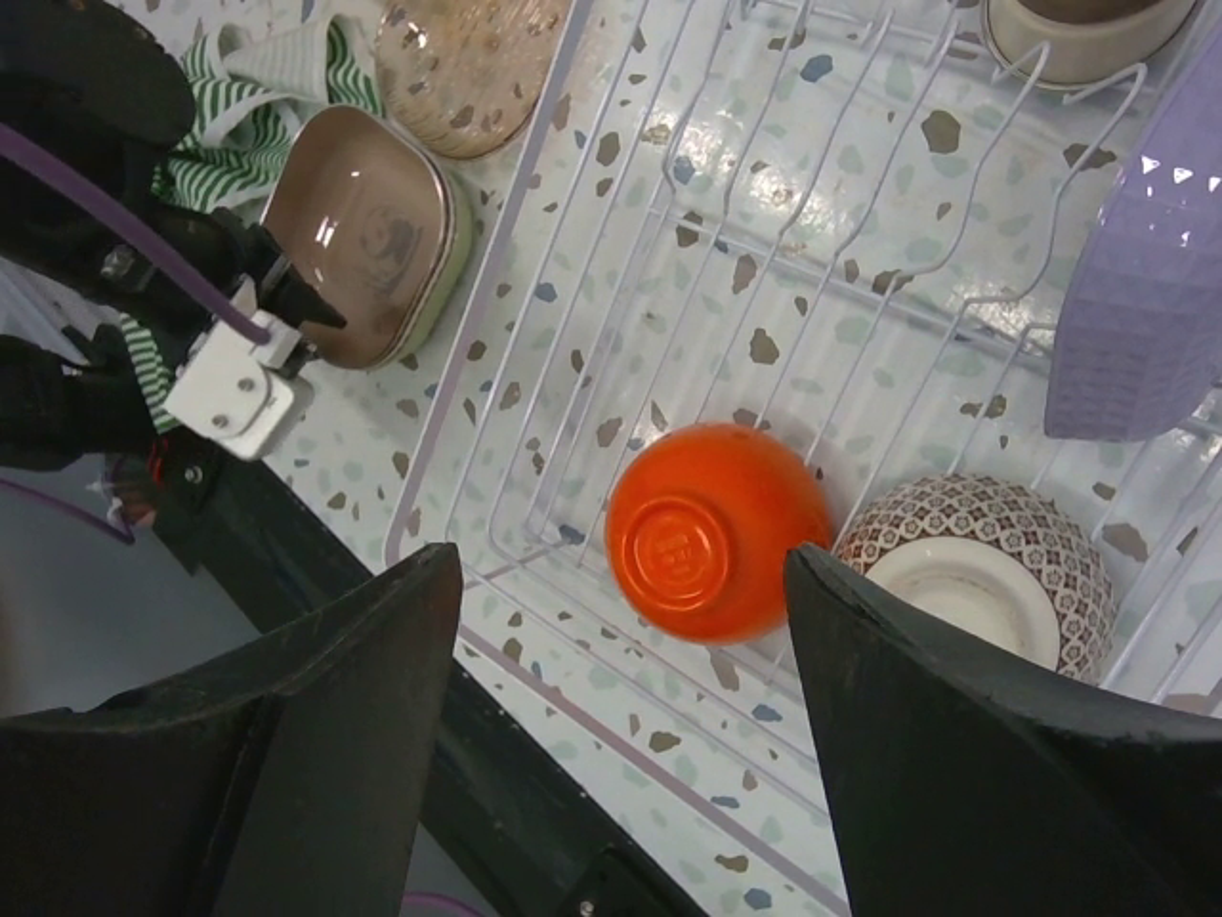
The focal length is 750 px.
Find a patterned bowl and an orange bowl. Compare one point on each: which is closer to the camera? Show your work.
Patterned bowl: pixel (982, 553), depth ≈ 27.9 cm
Orange bowl: pixel (711, 507), depth ≈ 32.2 cm
Depths: 27.9 < 32.2
Closer to the camera: patterned bowl
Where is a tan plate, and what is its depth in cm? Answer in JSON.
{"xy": [367, 218], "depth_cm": 49.5}
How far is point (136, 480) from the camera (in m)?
0.648
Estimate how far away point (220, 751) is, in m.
0.064
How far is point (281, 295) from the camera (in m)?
0.364
